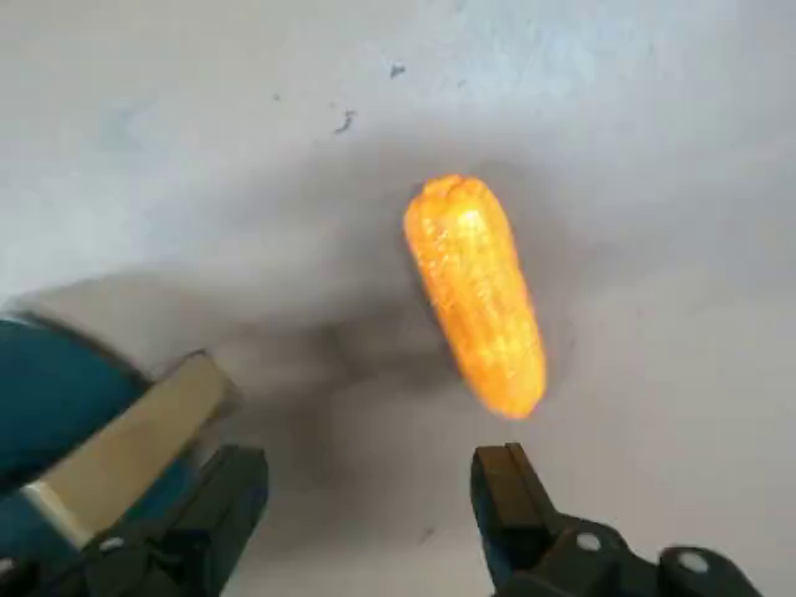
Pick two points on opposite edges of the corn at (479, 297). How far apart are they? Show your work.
Physical size ≈ 4.5 cm
Edge pixels: (437, 314), (524, 280)
Size in the image = √((524 − 437)² + (314 − 280)²) = 93 px
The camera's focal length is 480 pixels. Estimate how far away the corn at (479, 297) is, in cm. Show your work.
Depth = focal length × physical size ÷ size in the image = 480 × 4.5 ÷ 93 = 23.2 cm
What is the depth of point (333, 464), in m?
0.31
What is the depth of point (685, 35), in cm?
21.1
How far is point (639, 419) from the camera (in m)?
0.28
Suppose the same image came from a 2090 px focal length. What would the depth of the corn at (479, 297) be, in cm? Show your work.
Depth = focal length × physical size ÷ size in the image = 2090 × 4.5 ÷ 93 = 101.1 cm
